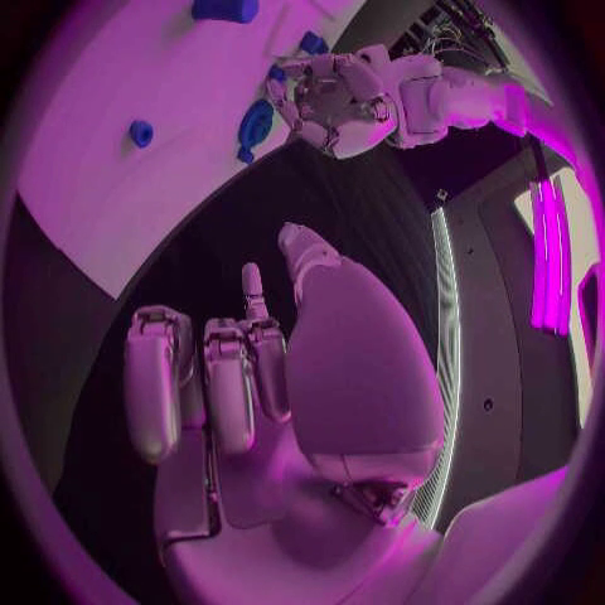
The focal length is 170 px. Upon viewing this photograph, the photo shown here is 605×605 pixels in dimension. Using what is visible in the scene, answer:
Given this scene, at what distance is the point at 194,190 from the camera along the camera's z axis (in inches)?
7.21

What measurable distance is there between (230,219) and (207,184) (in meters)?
0.066

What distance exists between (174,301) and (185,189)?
123 mm

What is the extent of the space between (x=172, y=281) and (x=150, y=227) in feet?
0.238

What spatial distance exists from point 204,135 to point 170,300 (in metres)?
0.176

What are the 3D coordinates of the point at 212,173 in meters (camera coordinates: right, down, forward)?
(-0.119, -0.143, 0.192)

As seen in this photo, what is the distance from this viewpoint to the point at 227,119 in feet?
0.466

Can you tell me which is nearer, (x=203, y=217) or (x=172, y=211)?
(x=172, y=211)

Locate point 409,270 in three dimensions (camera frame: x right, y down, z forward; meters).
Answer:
(0.926, -0.212, 1.245)

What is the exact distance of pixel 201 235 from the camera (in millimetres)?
228

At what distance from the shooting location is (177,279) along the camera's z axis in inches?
8.05

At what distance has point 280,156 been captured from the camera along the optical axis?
34.1 centimetres

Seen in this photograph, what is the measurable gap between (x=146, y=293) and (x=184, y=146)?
0.157m

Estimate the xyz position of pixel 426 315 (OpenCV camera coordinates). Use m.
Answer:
(1.241, 0.108, 1.375)

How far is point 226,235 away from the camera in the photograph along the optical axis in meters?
0.257

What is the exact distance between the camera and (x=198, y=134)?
12.5cm

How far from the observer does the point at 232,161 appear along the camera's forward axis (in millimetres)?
215

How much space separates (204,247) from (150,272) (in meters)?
0.087

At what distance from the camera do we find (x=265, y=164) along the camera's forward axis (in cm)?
31.0

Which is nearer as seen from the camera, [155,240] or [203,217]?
[155,240]
